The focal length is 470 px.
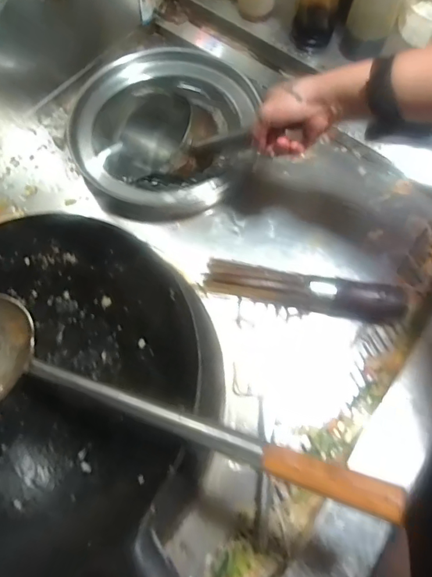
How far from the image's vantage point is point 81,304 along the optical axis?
62.2 cm

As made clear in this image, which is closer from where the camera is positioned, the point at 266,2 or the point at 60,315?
the point at 60,315

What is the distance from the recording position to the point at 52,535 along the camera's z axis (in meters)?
0.504

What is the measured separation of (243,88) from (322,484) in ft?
1.938

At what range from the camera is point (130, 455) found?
0.588 m

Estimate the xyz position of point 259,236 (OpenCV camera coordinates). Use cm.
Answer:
(6.5, -8.5, 71.4)

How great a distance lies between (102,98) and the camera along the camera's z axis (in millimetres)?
739

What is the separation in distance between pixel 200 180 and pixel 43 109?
332mm

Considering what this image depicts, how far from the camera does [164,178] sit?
0.709 meters

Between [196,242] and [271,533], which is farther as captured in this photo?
[196,242]

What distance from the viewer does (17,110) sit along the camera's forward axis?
0.757 m

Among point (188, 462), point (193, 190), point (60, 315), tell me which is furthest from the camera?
point (193, 190)

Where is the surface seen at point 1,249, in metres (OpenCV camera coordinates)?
(-0.272, -0.053, 0.588)

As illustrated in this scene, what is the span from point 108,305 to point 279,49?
506mm

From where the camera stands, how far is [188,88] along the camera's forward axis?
0.773 meters

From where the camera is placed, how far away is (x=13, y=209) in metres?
0.729

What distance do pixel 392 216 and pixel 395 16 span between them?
1.096ft

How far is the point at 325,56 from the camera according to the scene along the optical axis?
2.349 ft

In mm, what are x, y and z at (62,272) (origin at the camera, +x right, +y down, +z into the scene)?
(-201, -26, 614)

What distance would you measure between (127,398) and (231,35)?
0.646 m

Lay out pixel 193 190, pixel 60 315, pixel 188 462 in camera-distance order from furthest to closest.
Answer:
pixel 193 190, pixel 60 315, pixel 188 462

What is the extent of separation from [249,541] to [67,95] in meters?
0.719

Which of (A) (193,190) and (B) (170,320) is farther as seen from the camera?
(A) (193,190)
